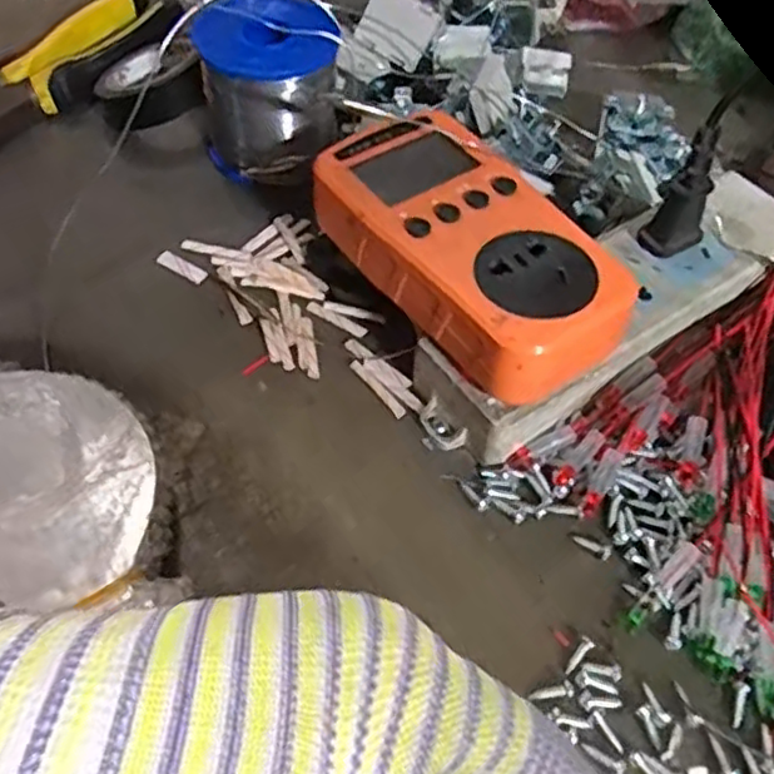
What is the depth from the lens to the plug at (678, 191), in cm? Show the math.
Opposite edges: (718, 125), (650, 253)
Physical span across the view ≈ 5.7 cm
Span in the image = √((718 - 650)² + (253 - 125)²) = 145 px
Focal length ≈ 770 px
Depth = focal length × physical span / span in the image = 770 × 5.7 / 145 = 30.3 cm
